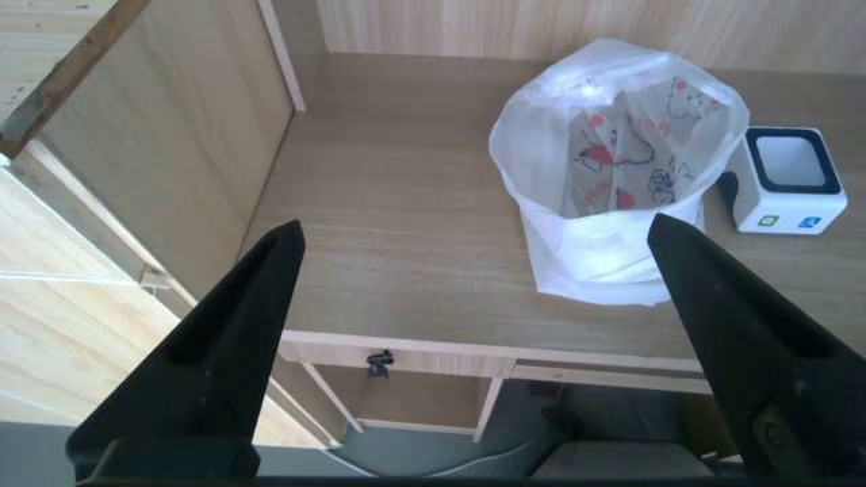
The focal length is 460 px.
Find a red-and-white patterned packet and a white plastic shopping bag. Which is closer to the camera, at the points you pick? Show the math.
Red-and-white patterned packet: pixel (616, 149), depth ≈ 57.1 cm
White plastic shopping bag: pixel (594, 244), depth ≈ 39.4 cm
Compare the depths: 39.4 < 57.1
Answer: white plastic shopping bag
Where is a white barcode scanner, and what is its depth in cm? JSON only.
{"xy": [788, 176], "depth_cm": 47.9}
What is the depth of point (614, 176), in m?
0.547
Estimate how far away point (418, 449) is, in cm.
102.4
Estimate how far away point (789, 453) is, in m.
0.079
